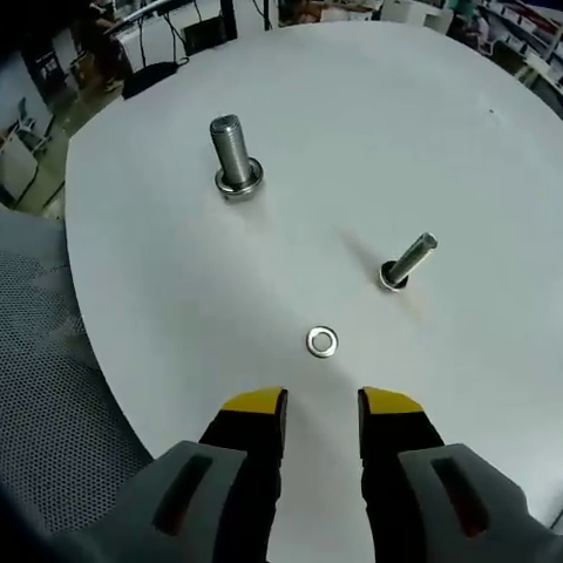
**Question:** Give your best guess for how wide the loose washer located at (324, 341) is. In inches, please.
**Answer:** 0.8 inches

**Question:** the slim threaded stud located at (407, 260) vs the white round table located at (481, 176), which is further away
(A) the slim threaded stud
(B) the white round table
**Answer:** B

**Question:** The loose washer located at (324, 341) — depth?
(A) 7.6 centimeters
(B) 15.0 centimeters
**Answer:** B

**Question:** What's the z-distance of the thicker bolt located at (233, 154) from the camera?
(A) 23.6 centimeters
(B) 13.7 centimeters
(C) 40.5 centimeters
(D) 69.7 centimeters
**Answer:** B

